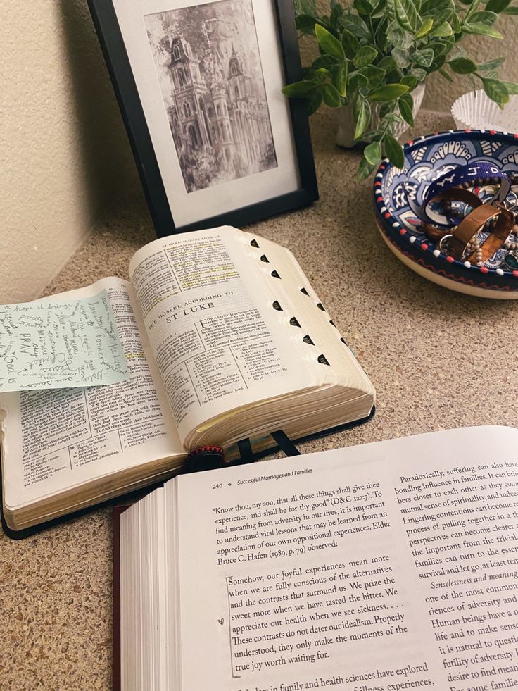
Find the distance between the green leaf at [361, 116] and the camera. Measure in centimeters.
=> Close to 80.6 cm.
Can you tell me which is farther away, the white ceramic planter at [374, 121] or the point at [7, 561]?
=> The white ceramic planter at [374, 121] is more distant.
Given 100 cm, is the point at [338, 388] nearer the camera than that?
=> yes
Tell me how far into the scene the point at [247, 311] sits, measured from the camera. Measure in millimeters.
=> About 711 mm.
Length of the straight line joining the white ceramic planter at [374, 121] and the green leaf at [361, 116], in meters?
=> About 0.099 m apart.
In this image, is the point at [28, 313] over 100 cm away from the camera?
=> no
